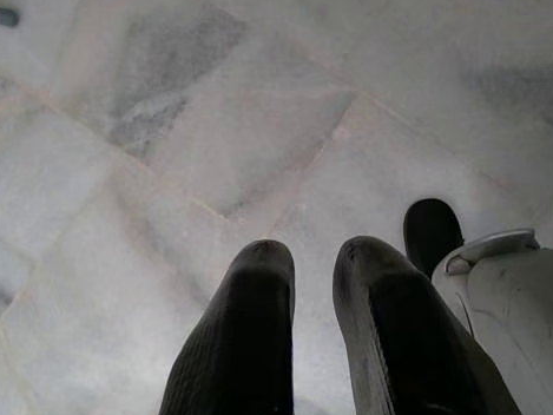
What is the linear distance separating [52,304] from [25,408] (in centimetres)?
18.6

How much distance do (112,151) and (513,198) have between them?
1.885 ft

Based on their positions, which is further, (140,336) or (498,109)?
(140,336)

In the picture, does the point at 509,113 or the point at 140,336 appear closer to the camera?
the point at 509,113

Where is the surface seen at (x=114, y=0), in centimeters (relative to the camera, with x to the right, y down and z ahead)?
(-24.5, -31.4, 73.0)

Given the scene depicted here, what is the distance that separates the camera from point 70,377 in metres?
0.76

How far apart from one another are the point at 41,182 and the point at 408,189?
56.7 cm

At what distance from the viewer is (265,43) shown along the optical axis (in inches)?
26.62

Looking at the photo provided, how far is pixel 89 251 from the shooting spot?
746 mm

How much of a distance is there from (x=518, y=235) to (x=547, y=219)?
402 mm

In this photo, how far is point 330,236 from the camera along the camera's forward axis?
0.66 m

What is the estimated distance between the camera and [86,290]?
74.9 centimetres

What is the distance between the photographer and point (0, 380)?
2.590ft

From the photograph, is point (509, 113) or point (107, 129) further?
point (107, 129)

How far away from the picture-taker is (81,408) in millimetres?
756

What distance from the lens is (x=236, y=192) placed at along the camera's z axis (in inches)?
27.11

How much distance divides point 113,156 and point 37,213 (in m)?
0.17

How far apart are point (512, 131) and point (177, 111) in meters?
0.46

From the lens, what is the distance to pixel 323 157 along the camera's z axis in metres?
0.66

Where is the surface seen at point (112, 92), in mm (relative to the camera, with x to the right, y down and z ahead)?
(-250, -175, 732)

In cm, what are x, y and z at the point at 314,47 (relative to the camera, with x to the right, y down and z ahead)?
(5.2, -22.0, 66.1)
